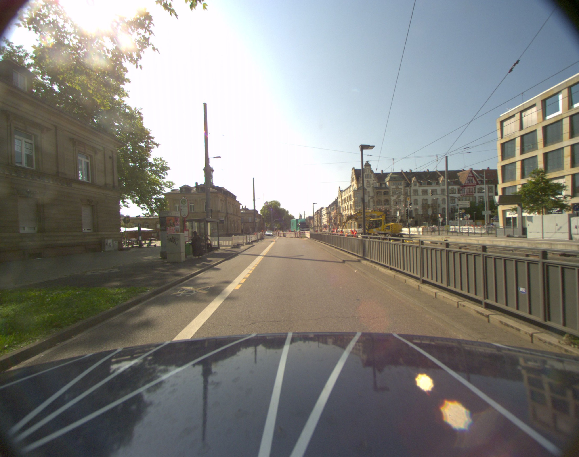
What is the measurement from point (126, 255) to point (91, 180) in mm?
7132

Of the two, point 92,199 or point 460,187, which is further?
point 460,187

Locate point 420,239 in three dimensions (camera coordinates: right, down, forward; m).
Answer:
(13.78, 0.88, 21.59)

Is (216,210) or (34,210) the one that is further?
(216,210)

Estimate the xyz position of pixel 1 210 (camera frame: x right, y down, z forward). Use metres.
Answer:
(-15.31, -1.10, 10.78)

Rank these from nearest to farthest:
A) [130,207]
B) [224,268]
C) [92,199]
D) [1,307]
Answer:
[1,307] → [224,268] → [92,199] → [130,207]

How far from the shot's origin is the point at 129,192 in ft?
76.1

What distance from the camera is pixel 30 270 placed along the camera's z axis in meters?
9.41

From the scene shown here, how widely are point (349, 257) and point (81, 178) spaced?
66.0ft

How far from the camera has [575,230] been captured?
1267 centimetres

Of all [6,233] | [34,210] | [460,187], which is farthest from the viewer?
[460,187]

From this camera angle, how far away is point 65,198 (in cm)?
1389

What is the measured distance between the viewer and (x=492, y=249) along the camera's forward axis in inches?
497

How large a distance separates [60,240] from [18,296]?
11.5m

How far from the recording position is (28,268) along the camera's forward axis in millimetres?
9886

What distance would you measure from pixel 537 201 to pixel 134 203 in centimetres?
4958

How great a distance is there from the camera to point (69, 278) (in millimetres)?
7769

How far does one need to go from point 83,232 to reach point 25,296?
43.4 feet

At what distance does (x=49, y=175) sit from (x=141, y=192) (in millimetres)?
10352

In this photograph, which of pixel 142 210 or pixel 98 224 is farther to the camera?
pixel 142 210

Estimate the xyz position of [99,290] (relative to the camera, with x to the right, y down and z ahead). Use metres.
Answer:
(-5.67, 1.76, 6.04)

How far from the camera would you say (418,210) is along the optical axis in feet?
244

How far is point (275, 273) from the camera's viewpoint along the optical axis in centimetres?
793
